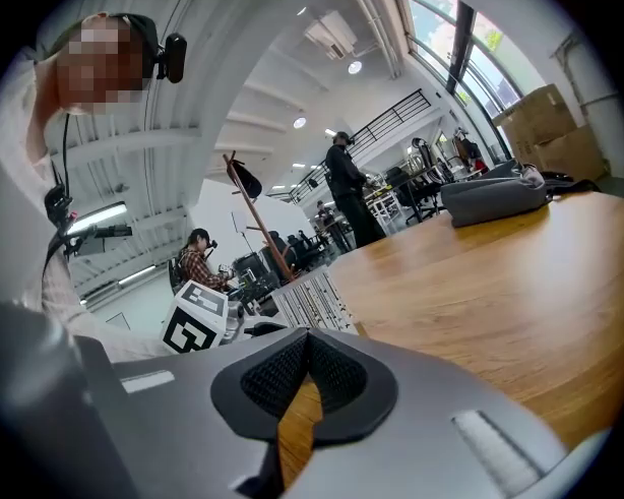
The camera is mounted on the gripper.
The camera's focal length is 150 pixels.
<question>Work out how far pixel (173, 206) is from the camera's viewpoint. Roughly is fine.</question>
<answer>8 feet</answer>
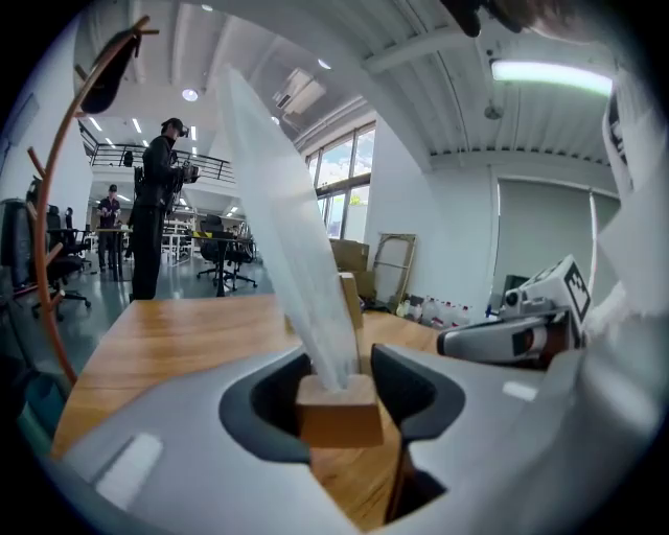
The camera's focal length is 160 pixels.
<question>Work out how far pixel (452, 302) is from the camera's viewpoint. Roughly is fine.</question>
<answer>7 feet</answer>
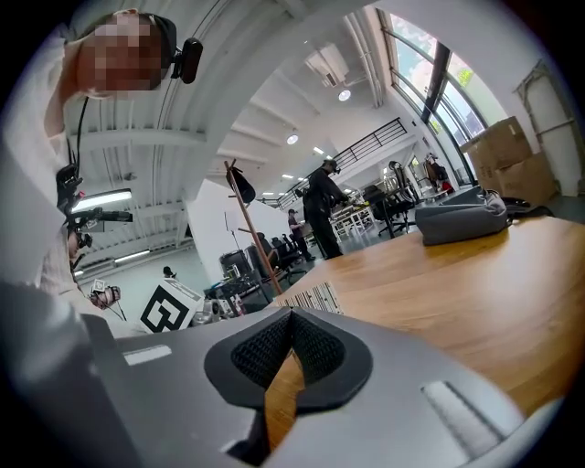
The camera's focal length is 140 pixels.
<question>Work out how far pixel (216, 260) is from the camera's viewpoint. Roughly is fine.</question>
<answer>9 feet</answer>
